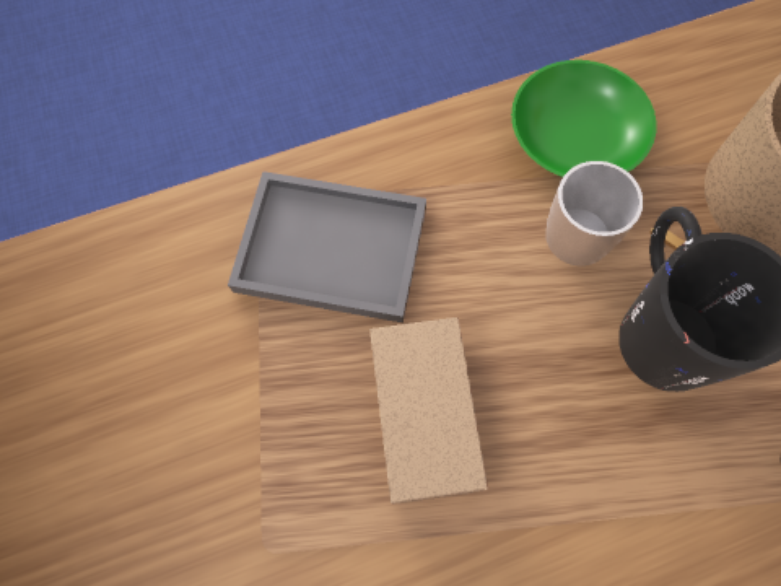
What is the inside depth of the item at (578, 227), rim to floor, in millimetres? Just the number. 60
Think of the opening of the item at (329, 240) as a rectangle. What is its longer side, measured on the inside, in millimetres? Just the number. 119
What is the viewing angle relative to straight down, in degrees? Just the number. 20
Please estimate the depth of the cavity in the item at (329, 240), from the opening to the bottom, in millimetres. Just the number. 9
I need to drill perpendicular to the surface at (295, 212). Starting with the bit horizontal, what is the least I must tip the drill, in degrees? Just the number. 90
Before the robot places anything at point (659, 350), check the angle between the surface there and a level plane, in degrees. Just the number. 87
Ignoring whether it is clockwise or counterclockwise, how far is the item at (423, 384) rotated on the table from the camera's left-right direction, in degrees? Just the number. 83
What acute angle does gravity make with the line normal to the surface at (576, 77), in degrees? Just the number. 46
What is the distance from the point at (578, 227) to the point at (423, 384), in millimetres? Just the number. 149
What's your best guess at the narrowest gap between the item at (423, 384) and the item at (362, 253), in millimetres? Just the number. 12
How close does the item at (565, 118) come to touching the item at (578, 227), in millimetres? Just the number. 7
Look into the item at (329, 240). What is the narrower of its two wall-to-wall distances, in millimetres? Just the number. 86
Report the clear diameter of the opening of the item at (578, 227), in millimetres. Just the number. 53
